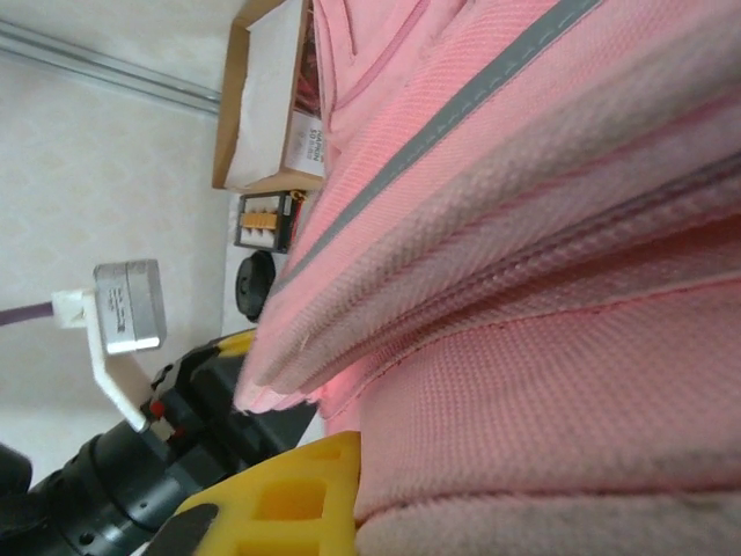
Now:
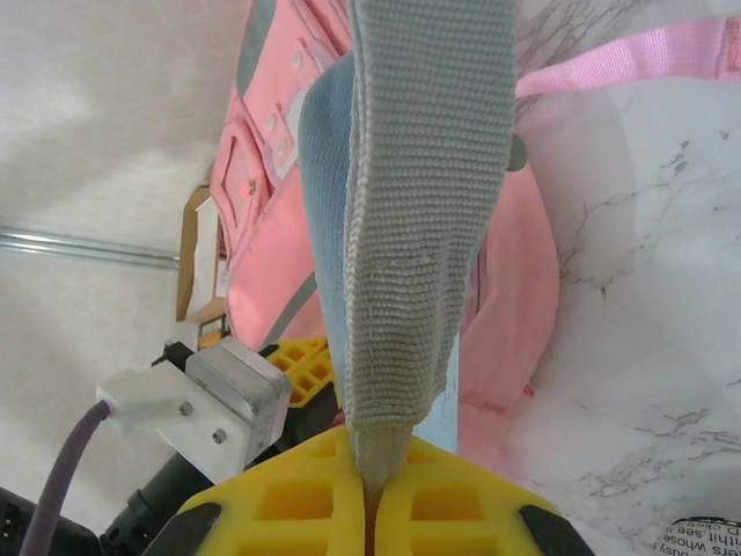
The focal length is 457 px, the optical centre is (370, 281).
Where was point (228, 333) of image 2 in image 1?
[291, 217]
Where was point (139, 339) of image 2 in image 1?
[160, 199]
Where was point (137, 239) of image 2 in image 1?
[161, 61]
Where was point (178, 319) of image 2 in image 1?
[216, 184]
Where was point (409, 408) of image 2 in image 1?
moved
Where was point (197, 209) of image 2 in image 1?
[251, 26]
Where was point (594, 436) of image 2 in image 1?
out of view
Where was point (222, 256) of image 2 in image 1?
[301, 106]
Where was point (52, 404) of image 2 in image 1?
[51, 268]
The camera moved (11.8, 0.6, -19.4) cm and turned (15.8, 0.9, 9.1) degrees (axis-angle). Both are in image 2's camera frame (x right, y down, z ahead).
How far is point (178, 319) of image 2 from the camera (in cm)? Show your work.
Match in image 1: (216, 184)
Lens distortion: small
With the camera's turn undone = (216, 184) rotated by (-15.8, -0.9, -9.1) degrees = (207, 337)
Disparity in x = 207 − 178 = 29 px
Pixels from centre = 207 − 370 = -163 px
Depth = (focal length × move right − pixels from centre × move ahead) ÷ disparity = (457 × 11.8 − (-163) × (-19.4)) ÷ 29 = (5392.6 − 3162.2) ÷ 29 = 2230.4 ÷ 29 = 76.9 cm
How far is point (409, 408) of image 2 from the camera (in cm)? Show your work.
Match in image 1: it moved, so can't triangulate
Depth ≈ 7.0 cm
